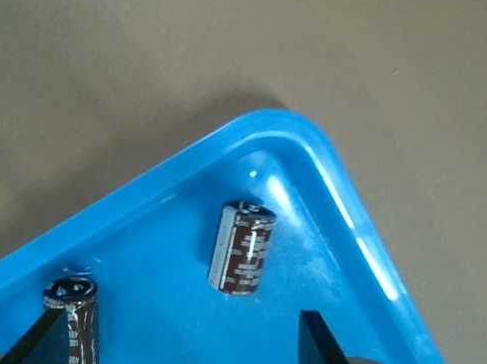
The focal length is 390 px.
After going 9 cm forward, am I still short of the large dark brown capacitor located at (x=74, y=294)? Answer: No
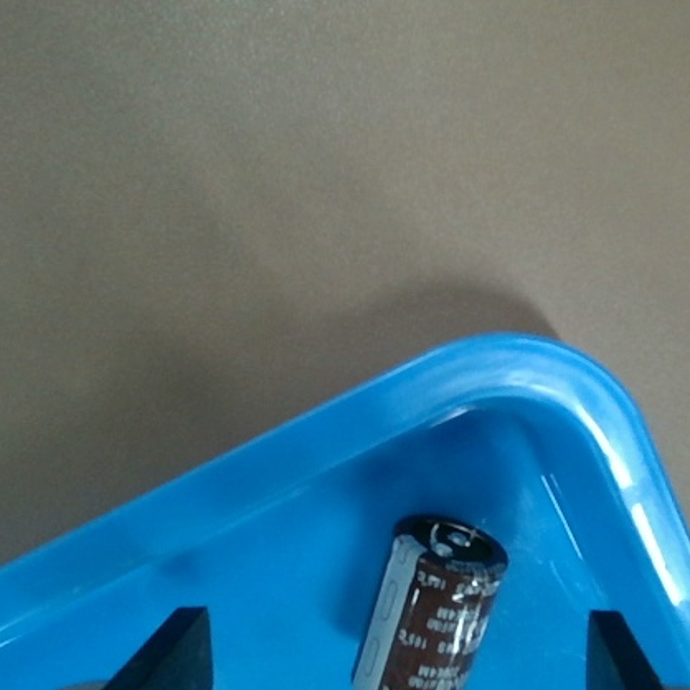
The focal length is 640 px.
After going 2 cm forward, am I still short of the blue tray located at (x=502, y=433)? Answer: No
